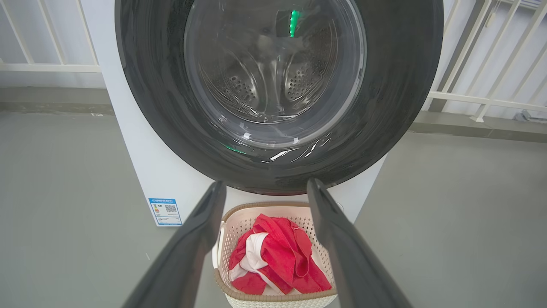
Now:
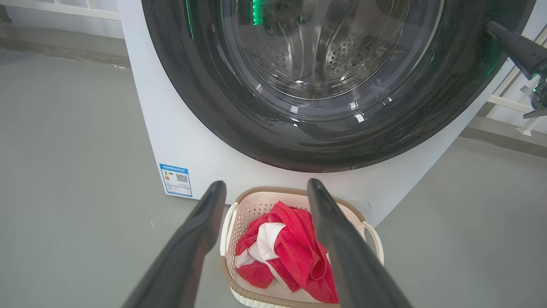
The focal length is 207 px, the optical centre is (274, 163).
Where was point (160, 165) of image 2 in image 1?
[149, 199]
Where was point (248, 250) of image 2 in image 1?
[239, 264]
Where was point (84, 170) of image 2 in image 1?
[75, 216]
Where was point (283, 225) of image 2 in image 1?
[266, 233]
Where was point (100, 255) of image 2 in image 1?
[100, 293]
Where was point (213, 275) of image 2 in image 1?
[211, 294]
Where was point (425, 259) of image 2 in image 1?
[404, 246]
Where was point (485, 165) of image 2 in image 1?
[447, 154]
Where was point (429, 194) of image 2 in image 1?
[400, 188]
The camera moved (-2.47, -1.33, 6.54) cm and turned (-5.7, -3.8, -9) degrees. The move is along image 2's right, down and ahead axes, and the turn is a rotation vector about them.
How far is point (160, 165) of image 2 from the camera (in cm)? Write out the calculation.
In image 1: (149, 199)
Lens distortion: small
Corrected for the turn = (149, 199) rotated by (5.7, 3.8, 9) degrees = (166, 159)
Shift in x = 166 − 160 = 6 px, too small to triangulate
Depth ≈ 48.1 cm
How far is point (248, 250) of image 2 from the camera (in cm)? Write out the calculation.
In image 1: (239, 264)
Lens distortion: small
Corrected for the turn = (239, 264) rotated by (5.7, 3.8, 9) degrees = (241, 234)
Shift in y = 234 − 250 = -16 px
Pixels from centre = 234 − 163 = 71 px
Depth = (focal length × move down − pixels from centre × move ahead) / shift = (207 × (-1.33) − 71 × 6.54) / (-16) = (-275.31 − 464.34) / (-16) = -739.65 / (-16) = 46.2 cm
